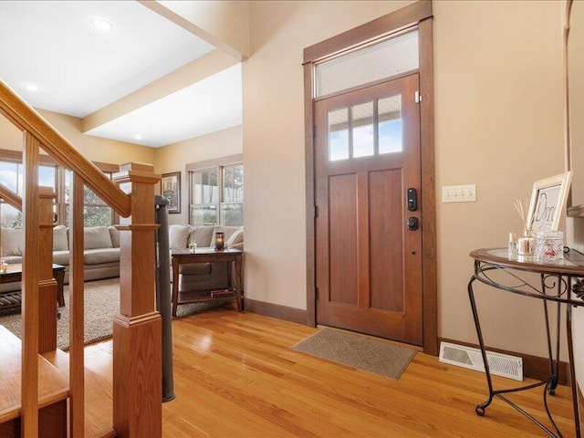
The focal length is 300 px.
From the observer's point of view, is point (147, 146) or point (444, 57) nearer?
point (444, 57)

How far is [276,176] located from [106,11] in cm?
230

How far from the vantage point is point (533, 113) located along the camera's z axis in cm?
178

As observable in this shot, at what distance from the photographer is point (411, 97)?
2.19m

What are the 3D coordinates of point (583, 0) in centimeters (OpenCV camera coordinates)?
(143, -107, 146)

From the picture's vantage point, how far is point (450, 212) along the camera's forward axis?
2041mm

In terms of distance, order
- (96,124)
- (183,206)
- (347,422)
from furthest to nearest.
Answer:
(183,206) → (96,124) → (347,422)

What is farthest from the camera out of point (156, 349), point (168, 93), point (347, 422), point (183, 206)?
point (183, 206)

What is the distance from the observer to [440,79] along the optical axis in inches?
81.9

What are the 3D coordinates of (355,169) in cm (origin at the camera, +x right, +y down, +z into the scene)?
(52, -41, 246)

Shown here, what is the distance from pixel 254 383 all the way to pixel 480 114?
2180mm

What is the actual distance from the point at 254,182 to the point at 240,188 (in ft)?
8.23

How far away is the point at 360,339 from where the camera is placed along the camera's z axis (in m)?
2.33

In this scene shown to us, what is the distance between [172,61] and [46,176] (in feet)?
11.8

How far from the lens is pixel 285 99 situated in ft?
9.41

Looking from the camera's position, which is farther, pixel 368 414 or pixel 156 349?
pixel 368 414

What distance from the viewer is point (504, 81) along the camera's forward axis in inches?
73.5

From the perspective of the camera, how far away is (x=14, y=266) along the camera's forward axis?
323 cm

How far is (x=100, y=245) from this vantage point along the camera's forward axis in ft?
17.3

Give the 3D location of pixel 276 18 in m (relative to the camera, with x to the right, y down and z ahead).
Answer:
(-0.15, -1.96, 2.93)

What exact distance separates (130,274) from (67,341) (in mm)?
1951

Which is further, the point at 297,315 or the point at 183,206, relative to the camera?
the point at 183,206

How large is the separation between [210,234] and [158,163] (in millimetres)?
3078
